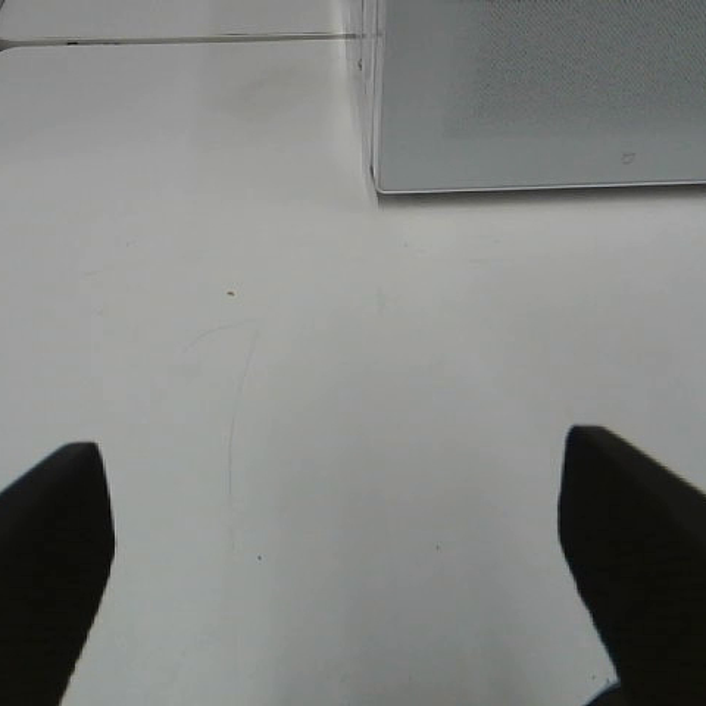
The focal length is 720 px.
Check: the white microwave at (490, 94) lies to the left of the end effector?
no
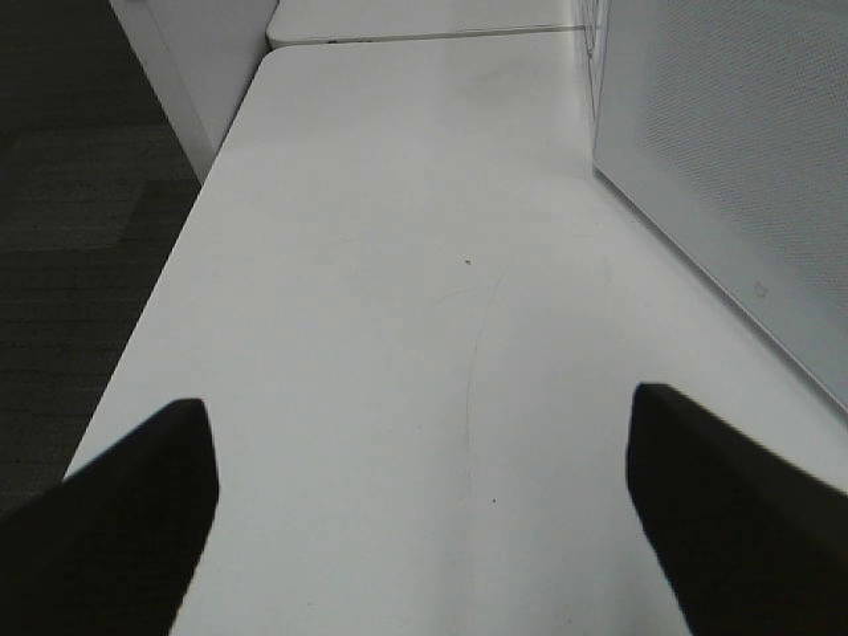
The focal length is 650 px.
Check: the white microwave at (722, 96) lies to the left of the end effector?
no
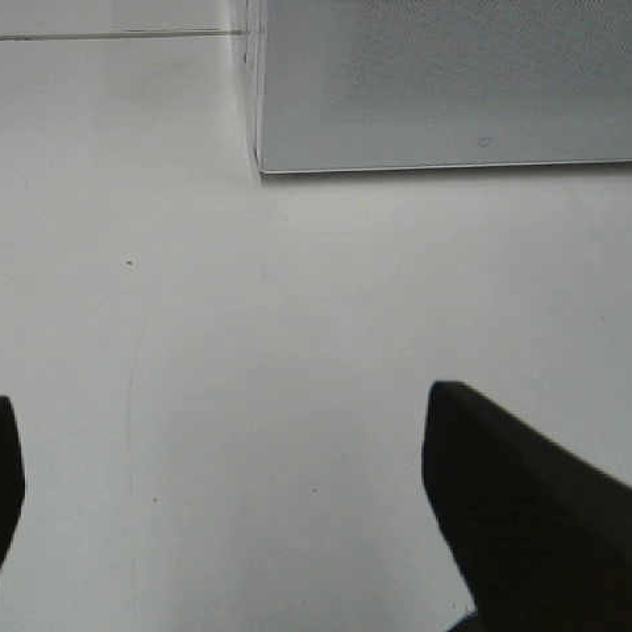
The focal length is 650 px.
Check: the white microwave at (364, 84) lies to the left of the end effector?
no
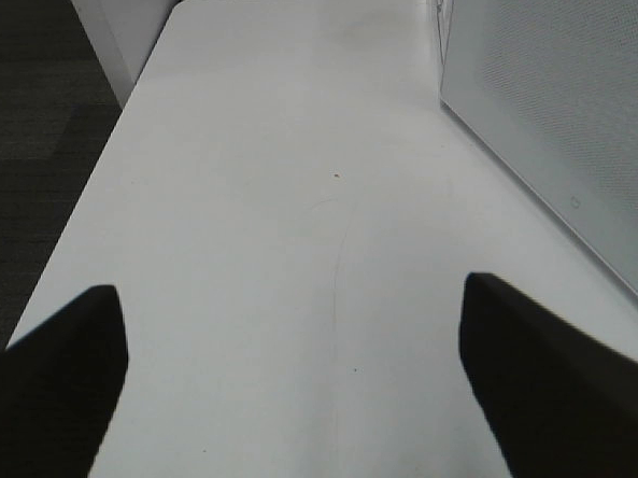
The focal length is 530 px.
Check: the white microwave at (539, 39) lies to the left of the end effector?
no
